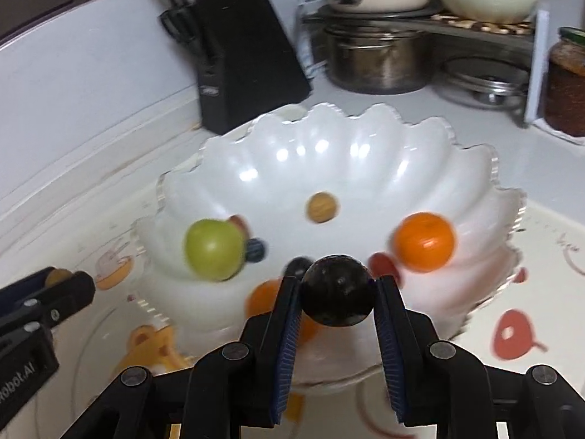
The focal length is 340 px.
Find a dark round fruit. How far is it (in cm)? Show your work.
Position in the image: (339, 290)
Edges: (337, 255), (337, 327)
Span in pixels = 327 - 255 = 72 px
Real span ~ 2.6 cm
Depth = focal length * real span / span in pixels = 340 * 2.6 / 72 = 12.3 cm
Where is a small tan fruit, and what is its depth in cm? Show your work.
Position in the image: (322, 206)
Edges: (306, 215), (337, 199)
Span in pixels = sqrt((337 - 306)**2 + (215 - 199)**2) = 35 px
Real span ~ 3.0 cm
Depth = focal length * real span / span in pixels = 340 * 3.0 / 35 = 29.1 cm
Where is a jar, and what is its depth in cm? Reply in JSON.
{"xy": [577, 80], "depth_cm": 35.5}
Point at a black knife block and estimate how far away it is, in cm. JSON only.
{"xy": [246, 47], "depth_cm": 42.1}
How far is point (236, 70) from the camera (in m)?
0.426
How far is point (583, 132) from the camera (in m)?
0.391
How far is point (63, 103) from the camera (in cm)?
35.2
